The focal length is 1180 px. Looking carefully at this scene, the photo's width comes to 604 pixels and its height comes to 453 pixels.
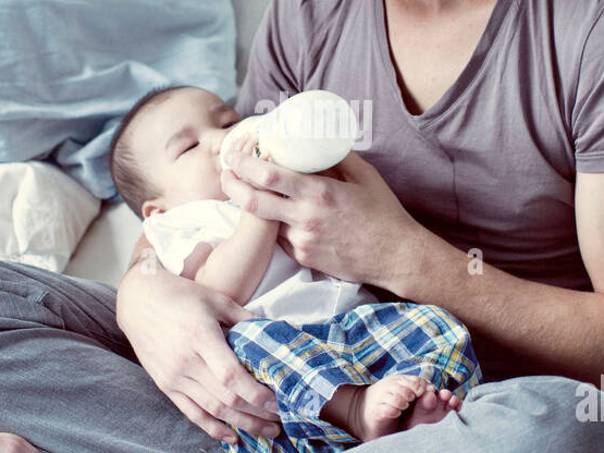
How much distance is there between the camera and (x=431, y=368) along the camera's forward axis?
1.08 metres

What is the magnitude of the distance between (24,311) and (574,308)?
1.83ft

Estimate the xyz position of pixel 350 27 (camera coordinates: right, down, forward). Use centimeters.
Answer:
(6, -23, 137)

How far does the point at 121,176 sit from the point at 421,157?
43 centimetres

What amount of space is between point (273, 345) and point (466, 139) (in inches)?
12.3

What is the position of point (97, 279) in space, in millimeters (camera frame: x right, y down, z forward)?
(-271, 69, 1575)

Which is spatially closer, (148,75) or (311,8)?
(311,8)

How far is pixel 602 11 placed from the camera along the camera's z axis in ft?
3.79

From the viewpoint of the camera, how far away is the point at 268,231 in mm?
1194

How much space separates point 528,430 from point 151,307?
0.43 m

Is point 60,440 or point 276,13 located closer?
point 60,440

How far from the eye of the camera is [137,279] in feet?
4.14

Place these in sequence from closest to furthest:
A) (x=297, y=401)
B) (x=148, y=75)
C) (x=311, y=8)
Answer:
(x=297, y=401) < (x=311, y=8) < (x=148, y=75)

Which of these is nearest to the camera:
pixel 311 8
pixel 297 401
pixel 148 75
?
pixel 297 401

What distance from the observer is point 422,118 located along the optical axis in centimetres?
125

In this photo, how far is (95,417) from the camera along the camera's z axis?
3.86 feet

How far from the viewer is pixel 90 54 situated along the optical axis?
1.67 m

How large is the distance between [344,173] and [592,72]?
10.5 inches

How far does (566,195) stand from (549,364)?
0.59 feet

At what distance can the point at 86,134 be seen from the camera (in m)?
1.65

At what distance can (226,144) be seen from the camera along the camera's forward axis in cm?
129

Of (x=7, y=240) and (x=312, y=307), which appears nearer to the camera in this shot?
(x=312, y=307)

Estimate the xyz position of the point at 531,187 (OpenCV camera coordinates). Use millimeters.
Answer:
(238, -40, 1226)
